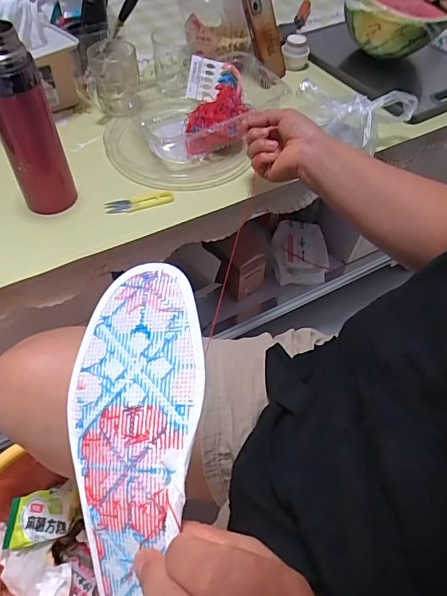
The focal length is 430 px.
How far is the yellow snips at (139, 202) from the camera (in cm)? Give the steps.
Edges: (105, 210), (174, 195)
Real size: about 9.7 cm
Size in the image = sqrt((174 - 105)^2 + (210 - 195)^2) = 71 px
Depth = focal length * real size / size in the image = 430 * 9.7 / 71 = 58.7 cm
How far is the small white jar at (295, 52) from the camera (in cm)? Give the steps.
Edges: (295, 33), (295, 71)
Real size: about 7.4 cm
Size in the image = 71 - 33 = 38 px
Depth = focal length * real size / size in the image = 430 * 7.4 / 38 = 83.7 cm
